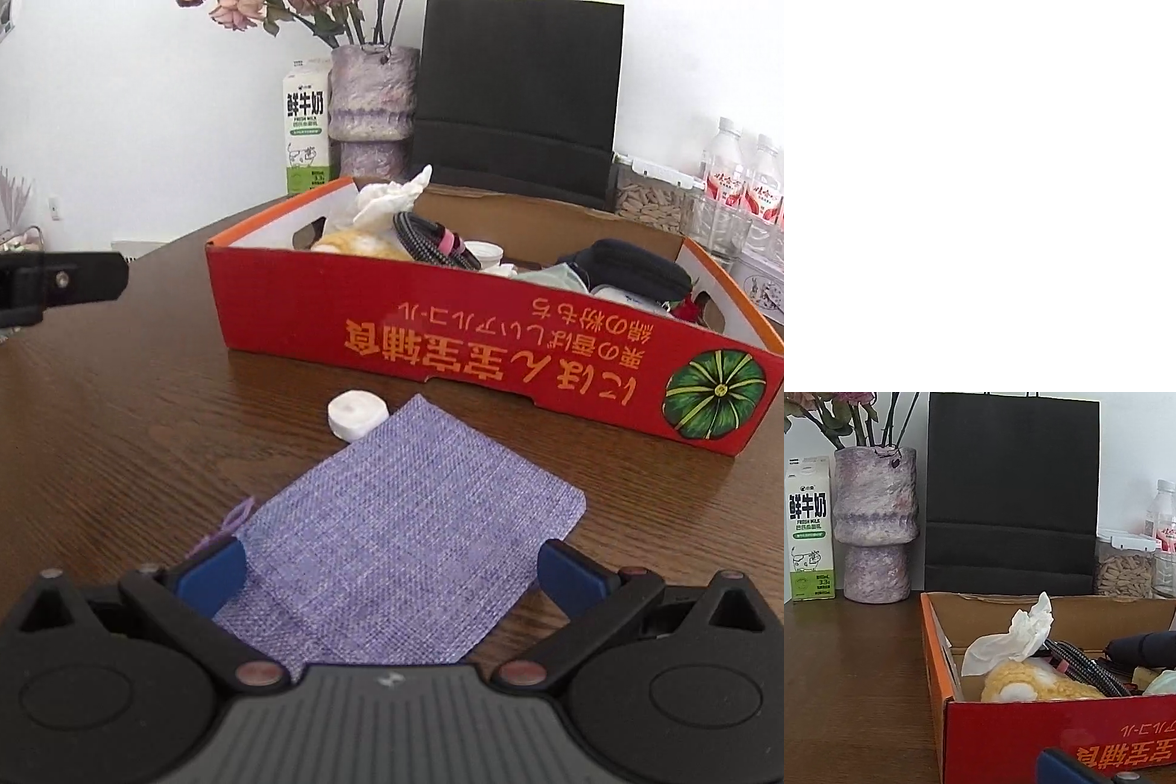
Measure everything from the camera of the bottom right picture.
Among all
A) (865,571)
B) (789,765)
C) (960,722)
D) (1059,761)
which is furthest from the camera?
(865,571)

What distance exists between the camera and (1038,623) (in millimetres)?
333

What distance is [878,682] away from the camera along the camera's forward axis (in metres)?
0.393

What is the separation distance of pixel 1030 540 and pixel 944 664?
1.230 ft

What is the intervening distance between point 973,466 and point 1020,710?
1.435ft

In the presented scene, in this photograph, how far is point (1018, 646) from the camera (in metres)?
0.317

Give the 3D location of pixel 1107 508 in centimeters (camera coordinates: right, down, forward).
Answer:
(23.0, -14.4, 72.2)

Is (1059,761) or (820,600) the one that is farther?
(820,600)

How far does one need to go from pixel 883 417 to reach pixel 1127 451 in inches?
16.62

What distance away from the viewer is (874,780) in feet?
0.841

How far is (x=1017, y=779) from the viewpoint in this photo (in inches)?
10.00

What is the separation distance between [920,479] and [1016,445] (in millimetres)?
174

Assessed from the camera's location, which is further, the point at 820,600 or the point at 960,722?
the point at 820,600

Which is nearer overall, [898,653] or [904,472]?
[898,653]

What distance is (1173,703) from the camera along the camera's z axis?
257mm

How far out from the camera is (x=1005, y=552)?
62.1cm

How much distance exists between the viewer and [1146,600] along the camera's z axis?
49.2 cm

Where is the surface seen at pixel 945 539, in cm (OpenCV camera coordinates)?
(-4.9, -7.2, 61.5)

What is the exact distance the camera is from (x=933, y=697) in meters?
0.308

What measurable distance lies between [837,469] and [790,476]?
0.261 feet

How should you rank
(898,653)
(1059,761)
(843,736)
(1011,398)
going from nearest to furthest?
(1059,761) < (843,736) < (898,653) < (1011,398)

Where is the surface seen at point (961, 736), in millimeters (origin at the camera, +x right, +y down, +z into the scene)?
(-9, 87, 236)

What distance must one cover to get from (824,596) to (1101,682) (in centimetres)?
49.5
